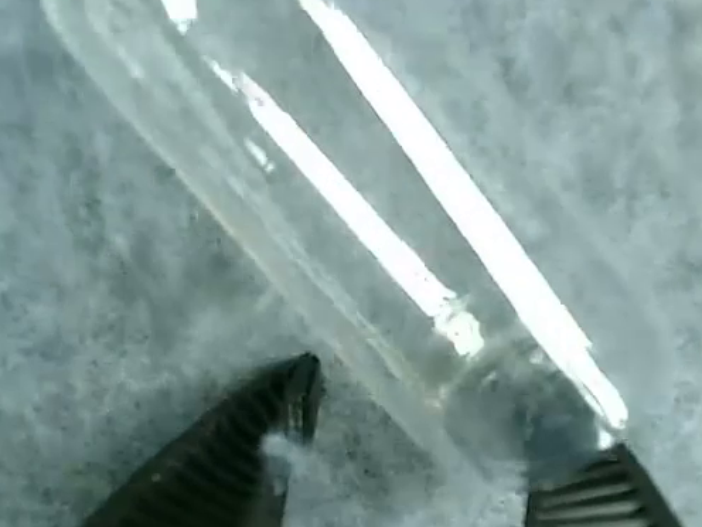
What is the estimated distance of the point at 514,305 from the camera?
0.116 meters

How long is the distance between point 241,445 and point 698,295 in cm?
8.7

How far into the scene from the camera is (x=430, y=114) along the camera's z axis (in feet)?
0.357

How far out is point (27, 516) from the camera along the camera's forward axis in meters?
0.121

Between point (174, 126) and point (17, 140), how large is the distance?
0.025 meters

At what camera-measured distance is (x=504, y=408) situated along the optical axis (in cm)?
11.4

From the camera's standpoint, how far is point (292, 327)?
4.56 inches

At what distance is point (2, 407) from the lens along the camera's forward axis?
0.381 feet

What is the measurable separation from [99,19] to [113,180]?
0.084 ft

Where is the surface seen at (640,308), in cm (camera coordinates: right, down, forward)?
(5.4, 0.8, 11.8)

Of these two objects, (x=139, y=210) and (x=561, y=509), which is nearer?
(x=561, y=509)

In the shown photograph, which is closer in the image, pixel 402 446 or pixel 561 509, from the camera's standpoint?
pixel 561 509

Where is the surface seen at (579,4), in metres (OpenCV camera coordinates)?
(0.039, -0.044, 0.106)

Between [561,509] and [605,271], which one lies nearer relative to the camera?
[561,509]

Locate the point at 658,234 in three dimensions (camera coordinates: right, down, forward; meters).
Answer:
(0.056, -0.005, 0.115)

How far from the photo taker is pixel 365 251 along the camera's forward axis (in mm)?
113

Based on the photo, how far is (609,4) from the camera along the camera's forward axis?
0.107 metres

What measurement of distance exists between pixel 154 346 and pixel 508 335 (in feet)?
0.208

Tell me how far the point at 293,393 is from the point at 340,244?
0.027 meters

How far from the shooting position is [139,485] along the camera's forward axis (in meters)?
0.089
